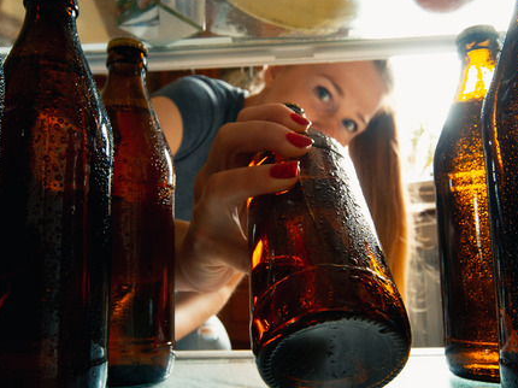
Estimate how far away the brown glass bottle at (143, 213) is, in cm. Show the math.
Opposite edges: (136, 40), (143, 386)
True size ≈ 36.9 cm
Size in the image = √((143 - 136)² + (386 - 40)²) = 346 px
Focal length ≈ 510 px
Distance = focal length · true size / size in the image = 510 · 36.9 / 346 = 54.4 cm
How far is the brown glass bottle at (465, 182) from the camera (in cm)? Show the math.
Opposite edges: (467, 29), (465, 378)
True size ≈ 38.4 cm
Size in the image = √((467 - 465)² + (378 - 29)²) = 349 px
Distance = focal length · true size / size in the image = 510 · 38.4 / 349 = 56.1 cm
